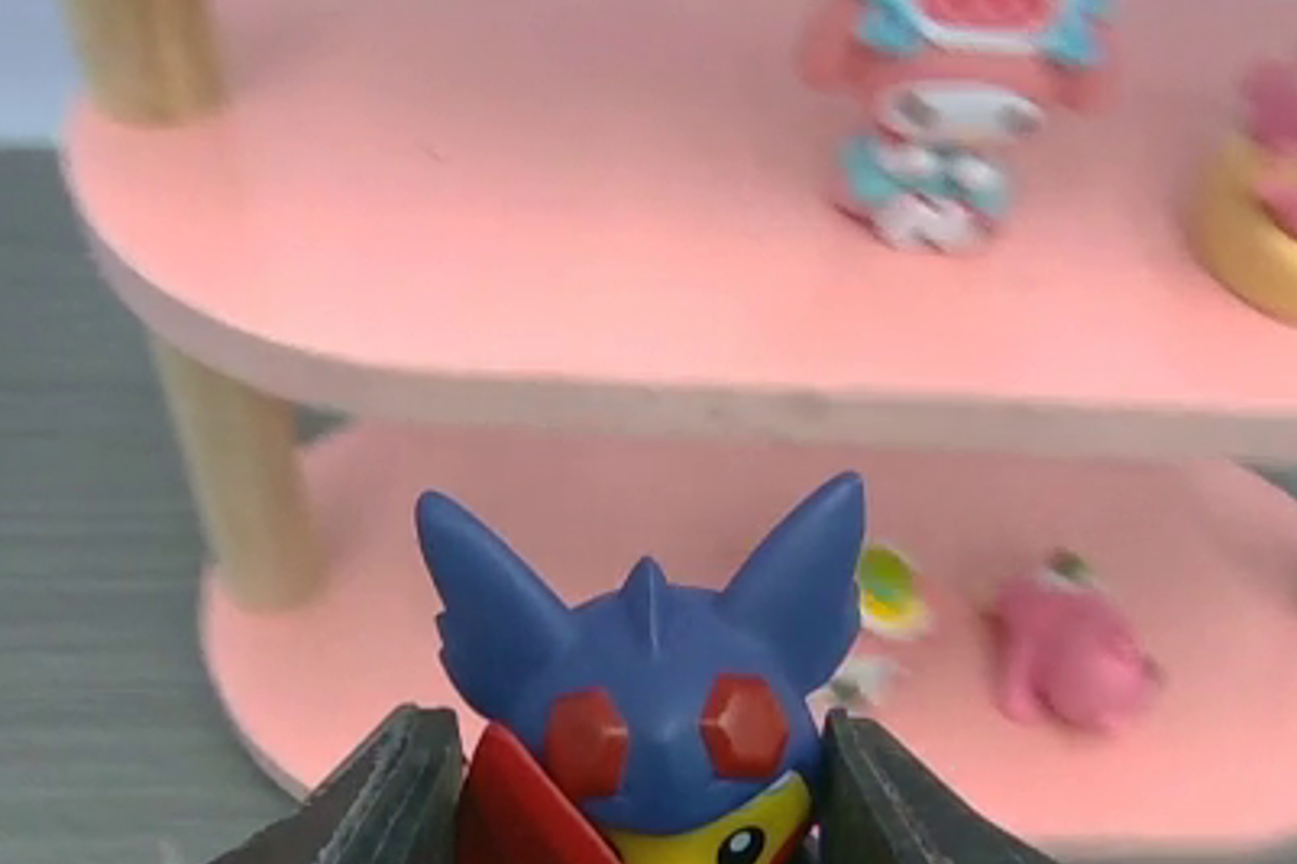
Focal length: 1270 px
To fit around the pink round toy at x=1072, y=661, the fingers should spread 4.6 centimetres.
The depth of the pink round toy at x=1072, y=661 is 37.5 centimetres.
